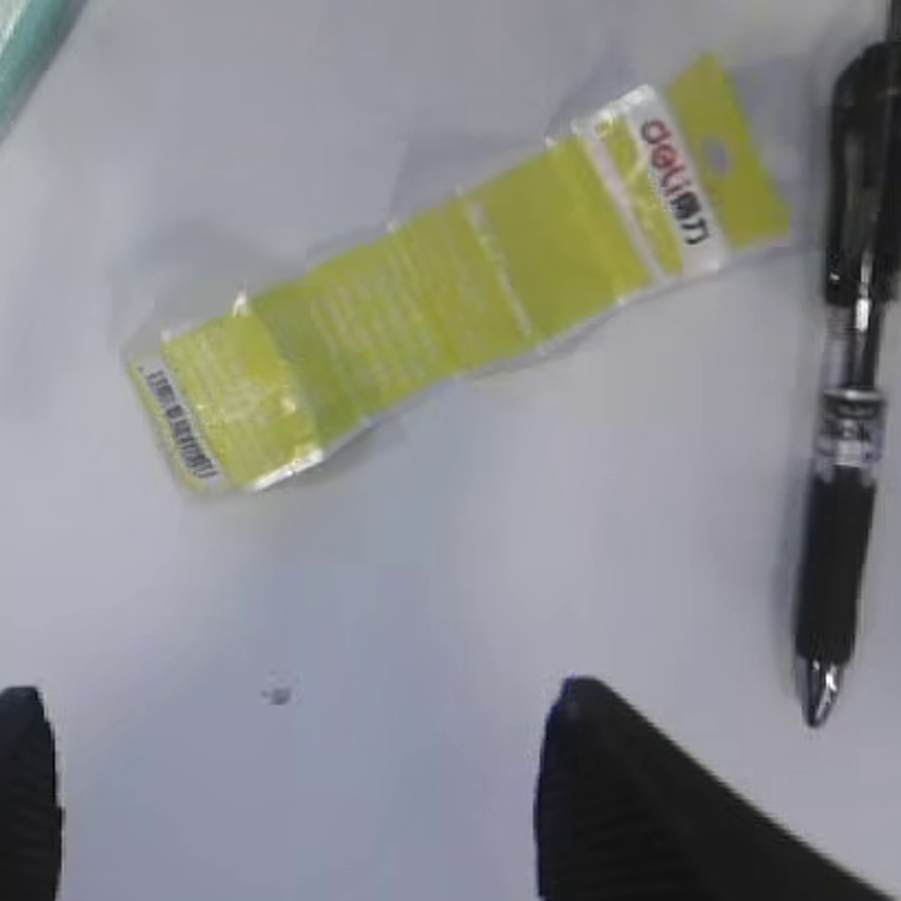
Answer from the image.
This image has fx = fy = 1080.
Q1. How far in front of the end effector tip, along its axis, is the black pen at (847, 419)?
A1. around 0.102 meters

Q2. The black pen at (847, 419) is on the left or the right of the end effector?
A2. right

